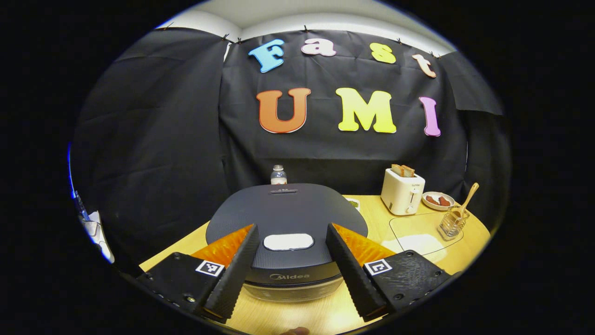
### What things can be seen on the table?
Dark Midea cooker, white toaster with bread, plate of food, glass jar with a wooden utensil, small bottle or shaker

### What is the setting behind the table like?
Black cloth hangs behind the table, with big colourful letters fixed to it.

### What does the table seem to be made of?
Light wood

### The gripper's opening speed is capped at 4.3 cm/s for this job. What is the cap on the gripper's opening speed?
The gripper's opening speed is capped at 4.3 cm/s.

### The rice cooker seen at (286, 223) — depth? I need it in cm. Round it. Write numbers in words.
sixteen centimetres

